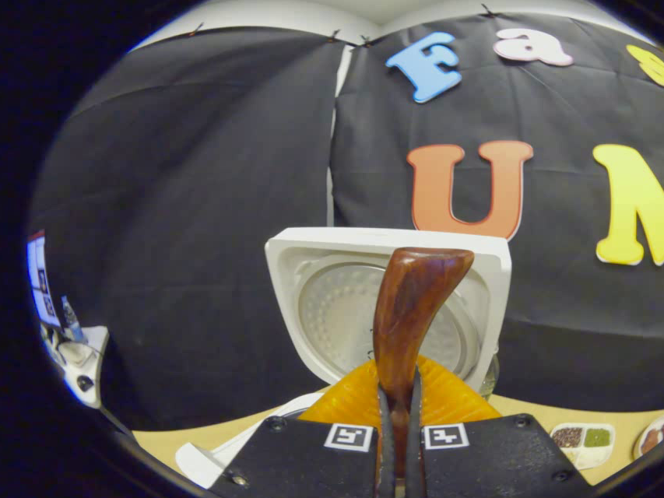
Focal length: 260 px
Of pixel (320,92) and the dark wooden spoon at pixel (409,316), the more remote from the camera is pixel (320,92).
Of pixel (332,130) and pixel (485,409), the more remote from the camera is pixel (332,130).
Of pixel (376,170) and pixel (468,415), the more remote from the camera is pixel (376,170).
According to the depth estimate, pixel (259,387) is 79.9 centimetres from the camera.
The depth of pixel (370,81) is 77.5 centimetres.
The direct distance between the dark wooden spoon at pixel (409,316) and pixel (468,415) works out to 5.2 centimetres.
